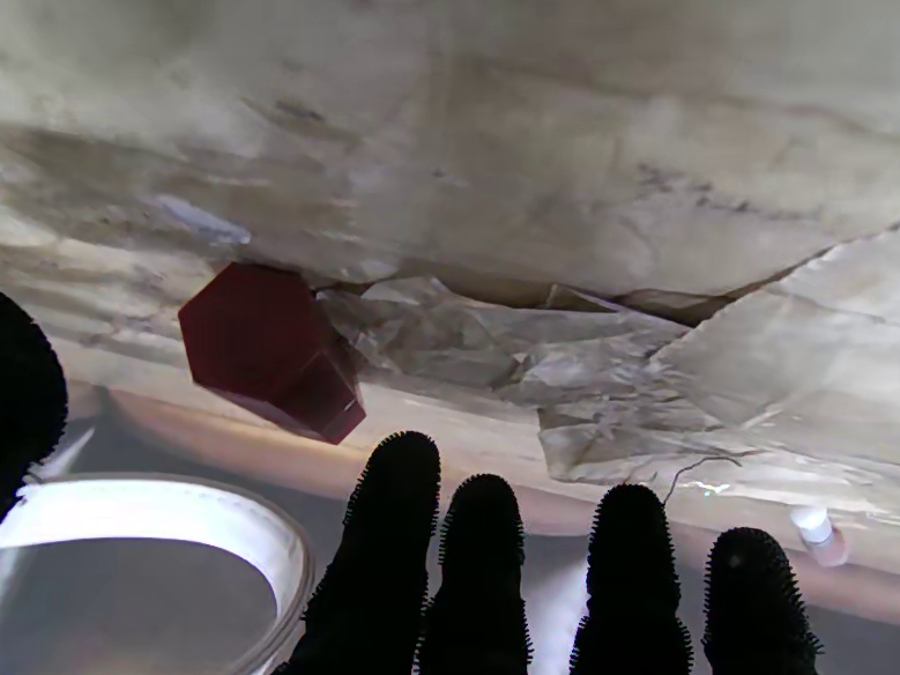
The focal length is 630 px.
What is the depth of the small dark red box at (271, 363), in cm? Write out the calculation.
Physical size ≈ 2.1 cm
Opposite edges: (248, 409), (310, 288)
Size in pixels = √((310 - 248)² + (409 - 288)²) = 136 px
Depth = focal length · physical size / size in pixels = 630 · 2.1 / 136 = 9.7 cm
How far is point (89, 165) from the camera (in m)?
0.083
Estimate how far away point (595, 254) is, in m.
0.070
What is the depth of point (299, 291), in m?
0.100
